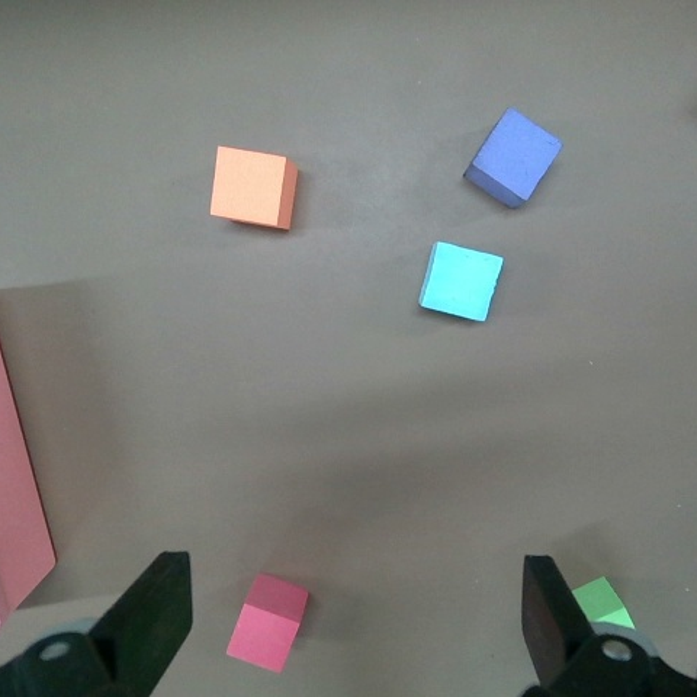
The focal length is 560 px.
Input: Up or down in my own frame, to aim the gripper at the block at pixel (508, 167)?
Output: Up.
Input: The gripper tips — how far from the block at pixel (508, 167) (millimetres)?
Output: 405 mm.
